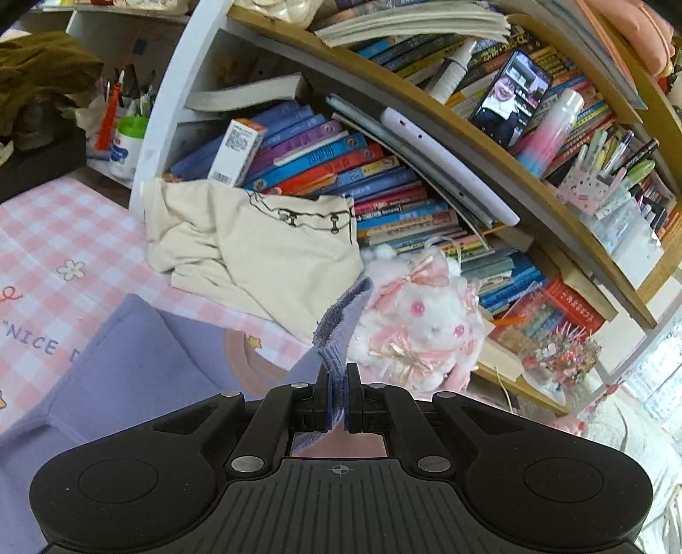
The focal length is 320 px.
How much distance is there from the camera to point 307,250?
0.408 metres

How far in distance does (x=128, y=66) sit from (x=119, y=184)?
278mm

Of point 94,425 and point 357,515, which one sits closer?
point 357,515

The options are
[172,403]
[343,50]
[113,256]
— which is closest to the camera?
[172,403]

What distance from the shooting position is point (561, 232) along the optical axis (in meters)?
0.464

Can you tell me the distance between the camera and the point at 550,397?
0.551 metres

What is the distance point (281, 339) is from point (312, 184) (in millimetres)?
222

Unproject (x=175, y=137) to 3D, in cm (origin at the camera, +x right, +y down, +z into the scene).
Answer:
(-24.2, -22.7, 37.7)

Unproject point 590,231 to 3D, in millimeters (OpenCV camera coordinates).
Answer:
(344, -86, 335)

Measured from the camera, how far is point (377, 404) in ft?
0.332

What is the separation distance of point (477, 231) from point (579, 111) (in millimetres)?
256

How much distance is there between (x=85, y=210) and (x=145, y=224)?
0.104 m

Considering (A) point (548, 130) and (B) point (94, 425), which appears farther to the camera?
(A) point (548, 130)

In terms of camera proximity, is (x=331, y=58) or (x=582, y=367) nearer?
(x=331, y=58)

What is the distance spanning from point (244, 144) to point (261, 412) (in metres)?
0.373

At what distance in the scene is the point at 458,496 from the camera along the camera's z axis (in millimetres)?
48

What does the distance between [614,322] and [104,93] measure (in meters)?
1.202

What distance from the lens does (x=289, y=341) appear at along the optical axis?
1.264ft

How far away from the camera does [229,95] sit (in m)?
0.348

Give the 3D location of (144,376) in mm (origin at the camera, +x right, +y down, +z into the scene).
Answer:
(-170, 71, 231)

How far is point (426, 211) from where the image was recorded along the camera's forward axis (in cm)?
44.4

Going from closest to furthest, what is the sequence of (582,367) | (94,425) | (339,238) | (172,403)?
(94,425)
(172,403)
(339,238)
(582,367)

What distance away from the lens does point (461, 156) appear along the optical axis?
409mm
